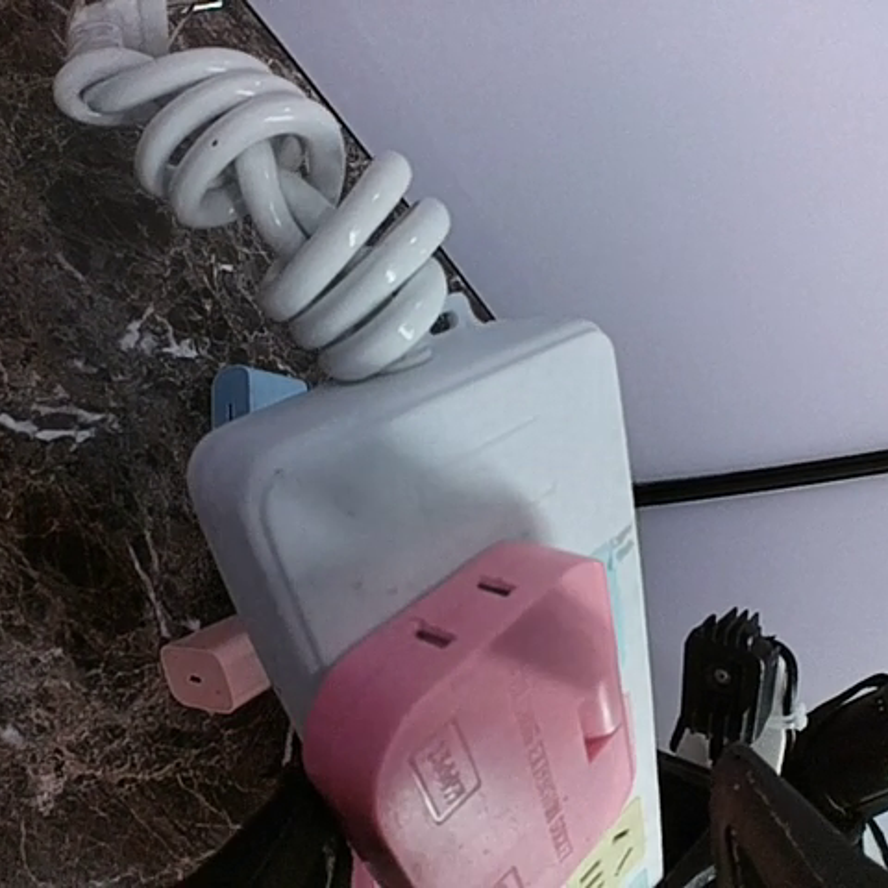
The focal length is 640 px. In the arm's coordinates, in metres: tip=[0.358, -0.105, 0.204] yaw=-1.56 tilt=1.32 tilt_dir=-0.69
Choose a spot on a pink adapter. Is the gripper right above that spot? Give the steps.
Pink adapter: pixel (468, 731)
Where the gripper would land: (532, 782)
Error right in the picture ≈ -0.022 m
Error up in the picture ≈ 0.009 m
Picture right, in the arm's axes = (cos(yaw), sin(yaw)) = (cos(-1.56), sin(-1.56)) = (0.011, -1.000)
Picture up, in the arm's axes = (-sin(yaw), cos(yaw)) = (1.000, 0.011)
Move = error right × picture right + error up × picture up = -0.022 × (0.011, -1.000) + 0.009 × (1.000, 0.011) = (0.009, 0.022) m
New position = tip + move = (0.358, -0.105) + (0.009, 0.022) = (0.367, -0.083) m
Length of the move = √(0.009² + 0.022²) = 0.024 m
Lined up (within 0.02 m)? 0.024 ≥ 0.02, so no
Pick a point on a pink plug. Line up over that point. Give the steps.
Pink plug: pixel (213, 674)
Where the gripper would land: (532, 782)
Error right in the picture ≈ 0.066 m, after correcting for the viewing angle (in raw pixels, the point is left of the landing spot)
Error up in the picture ≈ 0.019 m
Picture right, in the arm's axes = (cos(yaw), sin(yaw)) = (cos(-1.56), sin(-1.56)) = (0.011, -1.000)
Picture up, in the arm's axes = (-sin(yaw), cos(yaw)) = (1.000, 0.011)
Move = error right × picture right + error up × picture up = 0.066 × (0.011, -1.000) + 0.019 × (1.000, 0.011) = (0.020, -0.066) m
New position = tip + move = (0.358, -0.105) + (0.020, -0.066) = (0.378, -0.171) m
Length of the move = √(0.020² + (-0.066)²) = 0.069 m
Lined up before the move (within 0.02 m)? 0.069 ≥ 0.02, so no
